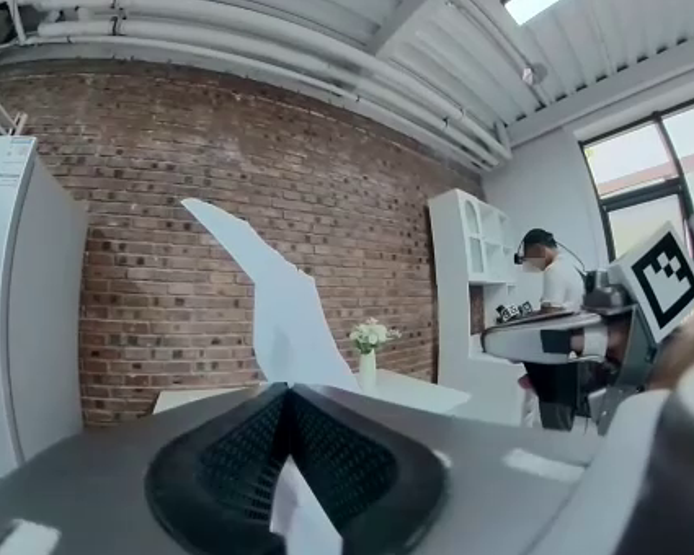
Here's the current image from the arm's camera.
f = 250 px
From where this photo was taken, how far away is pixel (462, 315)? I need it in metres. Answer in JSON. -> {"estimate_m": 1.683}
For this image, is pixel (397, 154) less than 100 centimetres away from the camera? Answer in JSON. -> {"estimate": false}
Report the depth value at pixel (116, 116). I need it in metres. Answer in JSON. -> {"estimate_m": 0.758}
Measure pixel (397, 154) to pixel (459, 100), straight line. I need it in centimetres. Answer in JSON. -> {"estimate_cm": 103.8}
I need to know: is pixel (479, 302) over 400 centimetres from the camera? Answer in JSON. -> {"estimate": false}
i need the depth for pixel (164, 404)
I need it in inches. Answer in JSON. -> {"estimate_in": 28.4}
